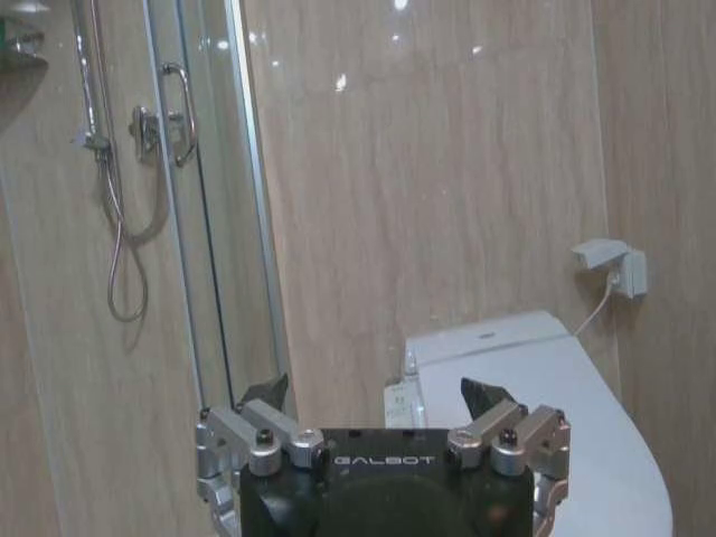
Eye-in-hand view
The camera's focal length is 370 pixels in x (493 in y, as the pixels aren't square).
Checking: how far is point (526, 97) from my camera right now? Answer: 114 centimetres
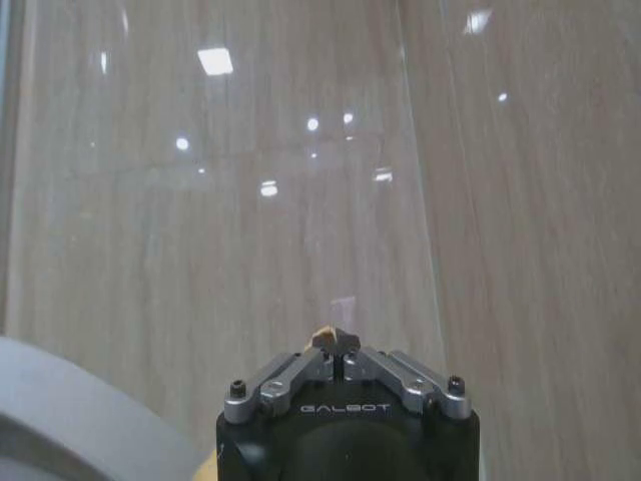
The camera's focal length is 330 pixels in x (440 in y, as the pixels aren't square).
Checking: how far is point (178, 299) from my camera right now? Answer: 80 centimetres
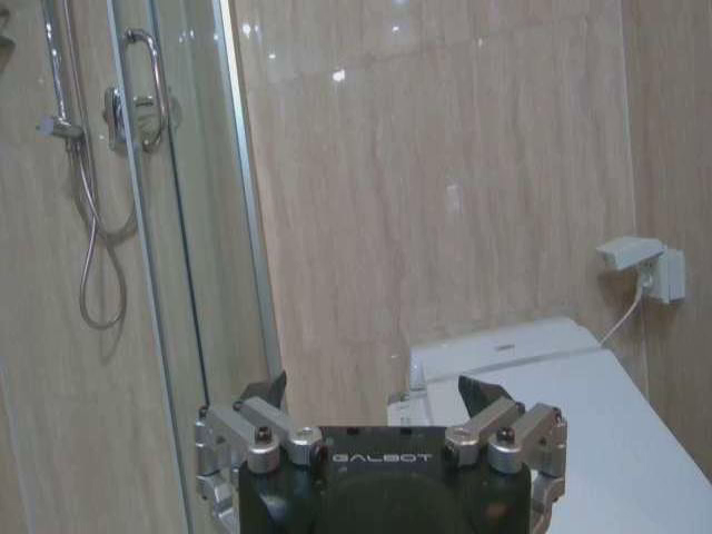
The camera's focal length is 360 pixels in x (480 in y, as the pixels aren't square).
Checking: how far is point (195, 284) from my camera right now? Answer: 79 centimetres
